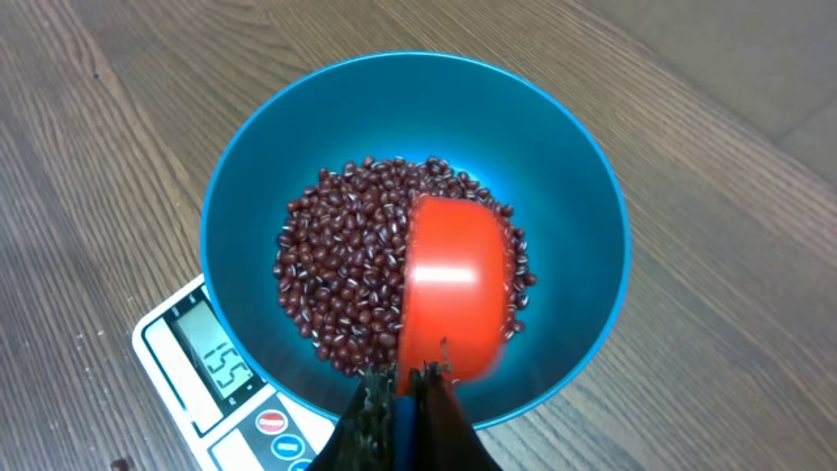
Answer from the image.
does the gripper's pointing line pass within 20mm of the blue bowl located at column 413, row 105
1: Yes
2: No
2
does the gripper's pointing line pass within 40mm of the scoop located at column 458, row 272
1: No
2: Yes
2
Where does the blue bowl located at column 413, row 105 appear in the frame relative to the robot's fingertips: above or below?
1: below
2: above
2
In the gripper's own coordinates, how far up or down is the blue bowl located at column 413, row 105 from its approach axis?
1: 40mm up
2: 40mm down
1
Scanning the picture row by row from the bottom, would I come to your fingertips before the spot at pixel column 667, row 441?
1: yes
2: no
2
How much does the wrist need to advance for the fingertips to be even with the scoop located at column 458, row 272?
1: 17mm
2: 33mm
2
